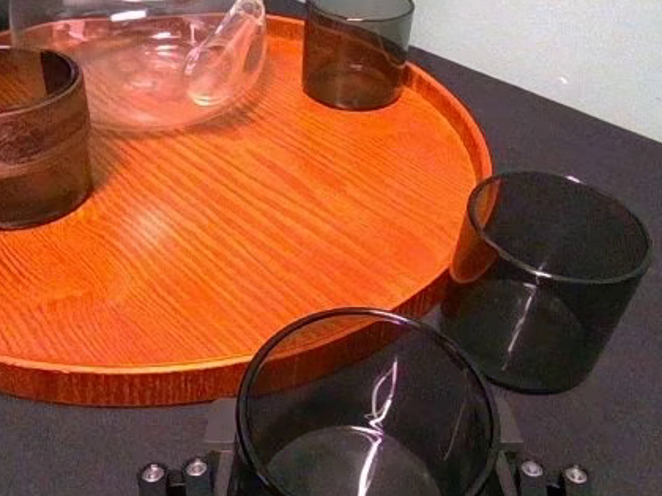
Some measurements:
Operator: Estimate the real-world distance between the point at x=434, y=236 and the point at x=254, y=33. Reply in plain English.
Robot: The Euclidean distance from the point at x=434, y=236 to the point at x=254, y=33 measures 13 centimeters.
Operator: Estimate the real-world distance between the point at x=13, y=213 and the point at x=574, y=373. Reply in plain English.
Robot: The Euclidean distance from the point at x=13, y=213 to the point at x=574, y=373 measures 24 centimeters.
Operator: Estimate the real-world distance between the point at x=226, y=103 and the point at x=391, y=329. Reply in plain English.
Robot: The Euclidean distance from the point at x=226, y=103 to the point at x=391, y=329 measures 20 centimeters.
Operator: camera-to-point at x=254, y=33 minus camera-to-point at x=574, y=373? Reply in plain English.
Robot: The front-to-back separation from the point at x=574, y=373 back to the point at x=254, y=33 is 6 centimeters.
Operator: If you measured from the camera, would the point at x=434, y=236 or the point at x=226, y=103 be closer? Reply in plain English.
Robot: Between the point at x=434, y=236 and the point at x=226, y=103, the one more in the foreground is the point at x=434, y=236.
